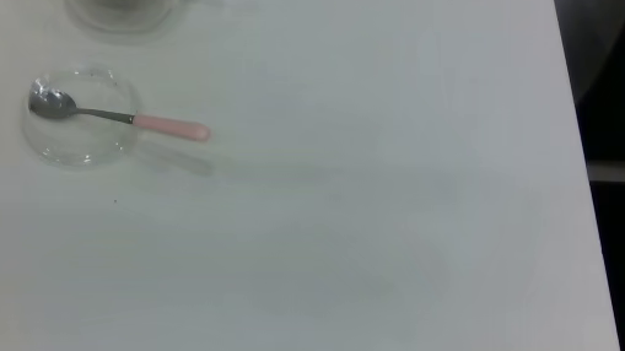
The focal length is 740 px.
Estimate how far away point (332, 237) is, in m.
0.503
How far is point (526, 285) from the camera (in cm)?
49.5
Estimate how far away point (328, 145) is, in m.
0.537
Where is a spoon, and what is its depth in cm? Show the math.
Location: (52, 103)
Edge pixels: (28, 100), (208, 127)
Size in pixels = sqrt((208 - 28)^2 + (127 - 100)^2) = 182 px
True size ≈ 13.1 cm
Distance = focal length * true size / size in pixels = 740 * 13.1 / 182 = 53.3 cm
